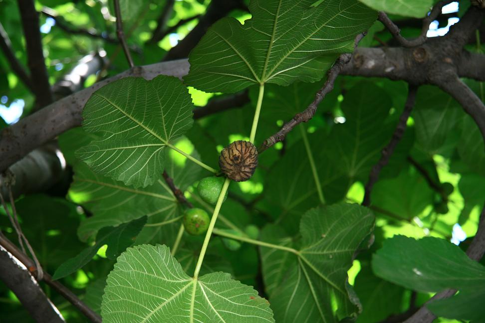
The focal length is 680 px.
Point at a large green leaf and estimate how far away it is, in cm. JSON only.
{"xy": [135, 127], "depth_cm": 62.4}
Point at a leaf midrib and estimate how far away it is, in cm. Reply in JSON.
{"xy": [133, 119], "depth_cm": 61.8}
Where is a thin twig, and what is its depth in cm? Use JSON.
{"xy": [314, 104], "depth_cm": 60.7}
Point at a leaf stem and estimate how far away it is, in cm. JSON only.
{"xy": [211, 227], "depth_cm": 59.6}
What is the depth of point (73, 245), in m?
0.922
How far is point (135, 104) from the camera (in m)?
0.610
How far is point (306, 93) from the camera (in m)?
0.897
